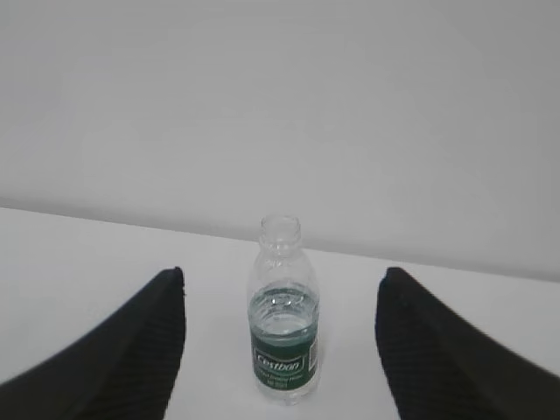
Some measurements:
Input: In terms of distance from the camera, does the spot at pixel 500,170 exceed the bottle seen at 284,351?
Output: yes
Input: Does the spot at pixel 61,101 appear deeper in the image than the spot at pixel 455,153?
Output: yes
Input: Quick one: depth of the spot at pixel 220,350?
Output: 16.9 inches
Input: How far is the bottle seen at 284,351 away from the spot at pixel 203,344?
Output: 5.2 inches
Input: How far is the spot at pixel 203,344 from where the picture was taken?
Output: 17.2 inches
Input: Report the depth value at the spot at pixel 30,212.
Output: 26.8 inches
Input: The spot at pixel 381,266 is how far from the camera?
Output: 21.0 inches
